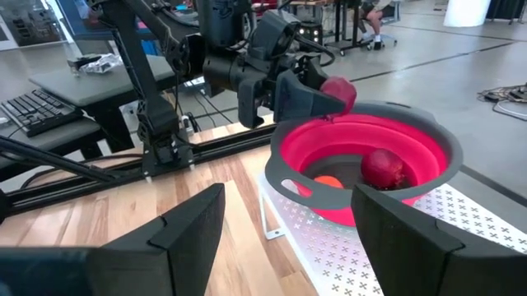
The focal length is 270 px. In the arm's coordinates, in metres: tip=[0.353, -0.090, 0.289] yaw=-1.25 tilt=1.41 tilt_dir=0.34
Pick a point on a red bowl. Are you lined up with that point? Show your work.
Red bowl: at (412, 135)
Spot straight below the gripper: below the picture
Offset right in the picture: about 0.170 m
Offset up in the picture: about 0.216 m
Picture right, in the arm's axes = (cos(yaw), sin(yaw)) = (cos(-1.25), sin(-1.25)) = (0.315, -0.949)
Picture up, in the arm's axes = (-sin(yaw), cos(yaw)) = (0.949, 0.315)
Move = offset right * picture right + offset up * picture up = 0.170 * (0.315, -0.949) + 0.216 * (0.949, 0.315) = (0.259, -0.093) m
Target = tip + move = (0.353, -0.090) + (0.259, -0.093) = (0.612, -0.183) m
Length of the move = sqrt(0.259^2 + (-0.093)^2) = 0.275 m
Lined up (within 0.02 m)? 0.275 >= 0.02, so no
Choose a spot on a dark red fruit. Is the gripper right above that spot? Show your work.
Dark red fruit: at (384, 168)
Spot straight below the gripper: below the picture
Offset right in the picture: about 0.128 m
Offset up in the picture: about 0.189 m
Picture right, in the arm's axes = (cos(yaw), sin(yaw)) = (cos(-1.25), sin(-1.25)) = (0.315, -0.949)
Picture up, in the arm's axes = (-sin(yaw), cos(yaw)) = (0.949, 0.315)
Move = offset right * picture right + offset up * picture up = 0.128 * (0.315, -0.949) + 0.189 * (0.949, 0.315) = (0.220, -0.062) m
Target = tip + move = (0.353, -0.090) + (0.220, -0.062) = (0.573, -0.152) m
Length of the move = sqrt(0.220^2 + (-0.062)^2) = 0.229 m
Lined up (within 0.02 m)? 0.229 >= 0.02, so no
